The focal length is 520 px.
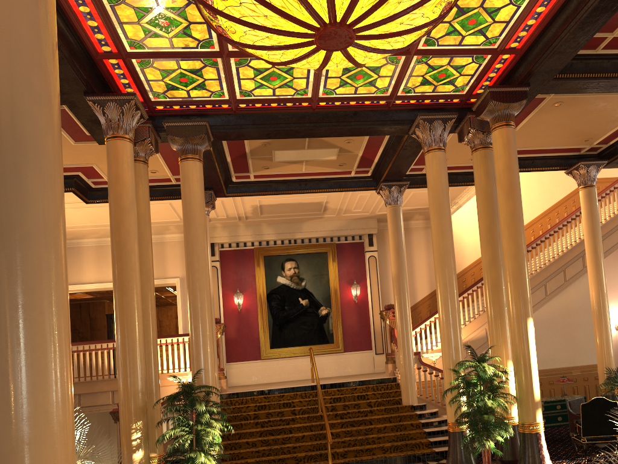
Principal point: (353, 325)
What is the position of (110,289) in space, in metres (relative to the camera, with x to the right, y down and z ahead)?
(-7.36, -1.12, 16.09)

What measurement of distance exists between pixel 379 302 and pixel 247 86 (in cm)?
952

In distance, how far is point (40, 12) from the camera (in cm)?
252

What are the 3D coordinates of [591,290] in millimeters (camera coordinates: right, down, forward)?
(5290, -776, 11549)

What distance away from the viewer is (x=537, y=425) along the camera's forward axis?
7.62m

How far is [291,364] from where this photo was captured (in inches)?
633

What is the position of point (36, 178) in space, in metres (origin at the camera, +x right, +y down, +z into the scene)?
(-1.46, -0.68, 2.42)

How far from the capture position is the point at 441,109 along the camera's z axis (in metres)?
8.85

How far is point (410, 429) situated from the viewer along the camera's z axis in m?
10.8

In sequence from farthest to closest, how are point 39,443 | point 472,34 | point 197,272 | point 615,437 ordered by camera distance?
point 615,437, point 197,272, point 472,34, point 39,443

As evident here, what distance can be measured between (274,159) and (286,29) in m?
5.02

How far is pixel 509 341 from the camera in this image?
8550 mm

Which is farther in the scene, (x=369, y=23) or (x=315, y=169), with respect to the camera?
(x=315, y=169)

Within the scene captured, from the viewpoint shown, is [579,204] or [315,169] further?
[579,204]

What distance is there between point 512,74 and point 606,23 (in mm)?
1360

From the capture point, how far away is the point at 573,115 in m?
9.75

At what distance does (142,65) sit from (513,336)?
6.40m

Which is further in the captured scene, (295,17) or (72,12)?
(72,12)

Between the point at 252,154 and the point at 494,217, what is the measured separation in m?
4.86

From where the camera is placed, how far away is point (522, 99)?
25.6 ft

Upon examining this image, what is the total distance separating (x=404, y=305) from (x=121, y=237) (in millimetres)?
6313

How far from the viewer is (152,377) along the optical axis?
25.6 ft

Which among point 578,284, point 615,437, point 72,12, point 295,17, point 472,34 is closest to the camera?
point 295,17
